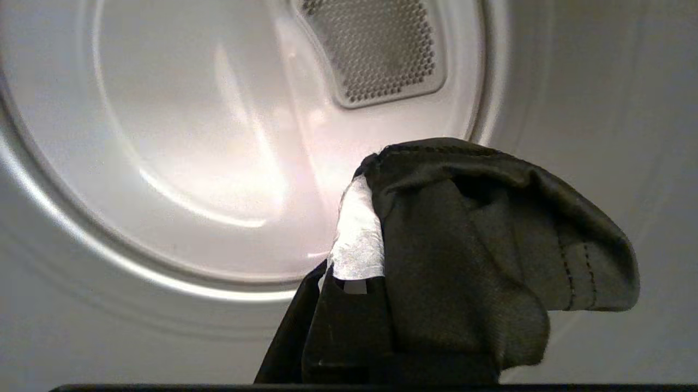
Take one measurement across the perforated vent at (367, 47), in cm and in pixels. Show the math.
Physical size ≈ 17.2 cm
Edge pixels: (324, 54), (442, 35)
Size in the image = √((442 - 324)² + (54 - 35)²) = 120 px
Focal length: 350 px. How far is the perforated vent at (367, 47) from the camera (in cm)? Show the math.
Depth = focal length · physical size / size in the image = 350 · 17.2 / 120 = 50.2 cm
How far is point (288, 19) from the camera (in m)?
0.478
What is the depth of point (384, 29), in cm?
49.2
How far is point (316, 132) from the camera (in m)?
0.542
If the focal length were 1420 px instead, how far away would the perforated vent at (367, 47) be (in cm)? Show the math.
Depth = focal length · physical size / size in the image = 1420 · 17.2 / 120 = 203.5 cm
